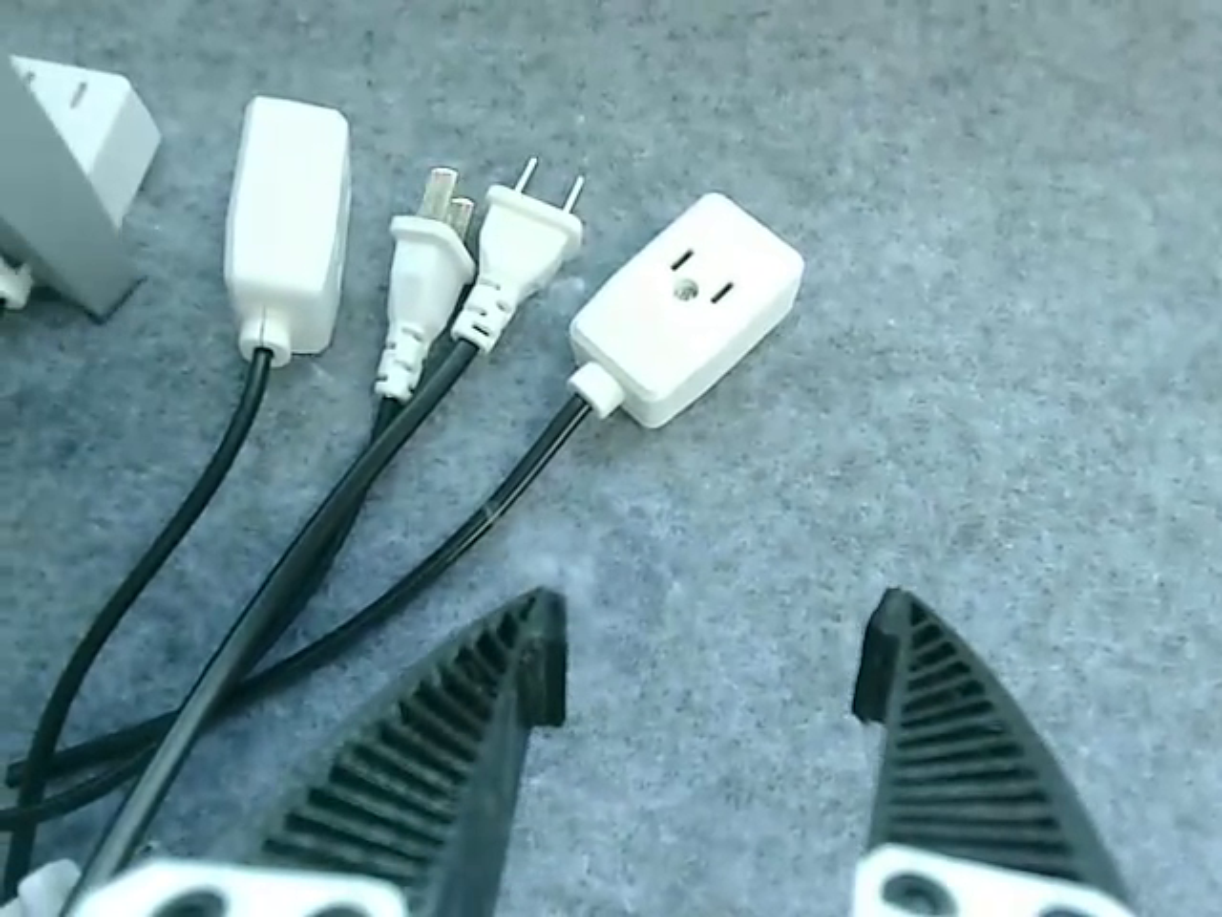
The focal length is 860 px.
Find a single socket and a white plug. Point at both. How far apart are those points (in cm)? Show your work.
Single socket: pixel (684, 302), depth ≈ 18.1 cm
White plug: pixel (526, 226), depth ≈ 19.7 cm
Gap in the image plane ≈ 4.1 cm
Depth gap = 19.7 - 18.1 = 1.6 cm
Total distance = sqrt(gap in the image plane^2 + depth gap^2) = sqrt(4.1^2 + 1.6^2) = 4.4 cm
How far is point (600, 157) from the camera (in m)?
0.22
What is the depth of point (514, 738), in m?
0.11
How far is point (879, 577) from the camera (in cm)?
18.2
